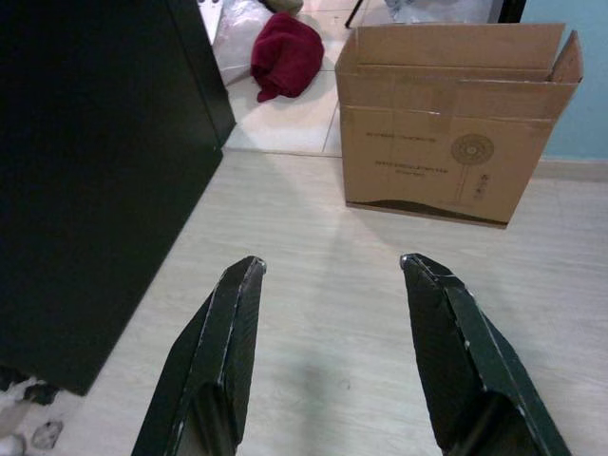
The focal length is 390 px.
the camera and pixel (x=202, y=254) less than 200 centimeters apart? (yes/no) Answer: yes
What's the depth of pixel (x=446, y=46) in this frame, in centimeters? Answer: Maybe 86.1 centimeters.
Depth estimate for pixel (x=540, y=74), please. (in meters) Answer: The depth is 0.844 meters.
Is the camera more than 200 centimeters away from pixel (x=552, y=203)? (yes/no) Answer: no
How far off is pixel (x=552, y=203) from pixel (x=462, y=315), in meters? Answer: Somewhere around 1.158 meters.
